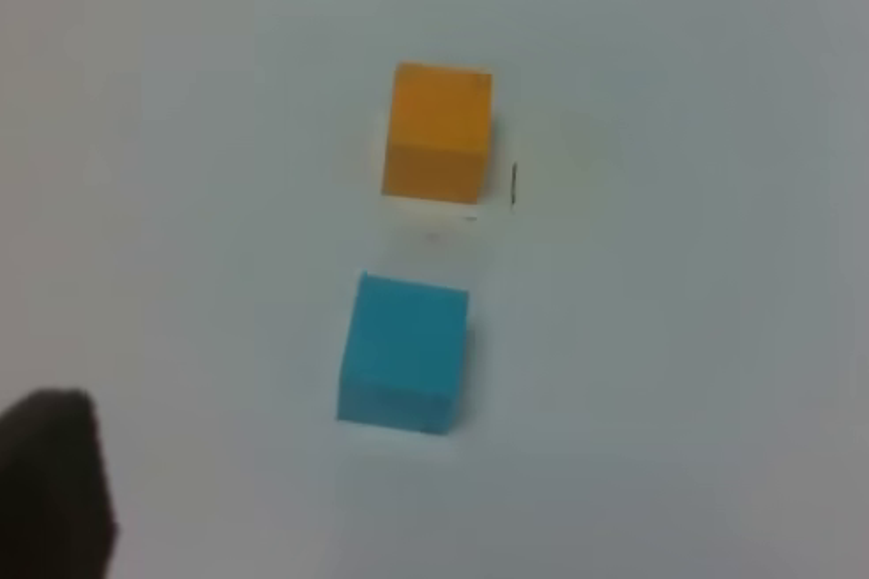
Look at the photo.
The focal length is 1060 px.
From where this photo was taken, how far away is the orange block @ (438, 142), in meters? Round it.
Looks like 0.41 m.
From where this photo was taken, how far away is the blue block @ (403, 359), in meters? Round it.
Looks like 0.37 m.
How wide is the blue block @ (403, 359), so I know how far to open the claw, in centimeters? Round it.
Just about 4 cm.
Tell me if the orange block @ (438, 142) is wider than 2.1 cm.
yes
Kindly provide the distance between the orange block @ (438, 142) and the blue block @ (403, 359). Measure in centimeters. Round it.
Straight line: 9 cm.
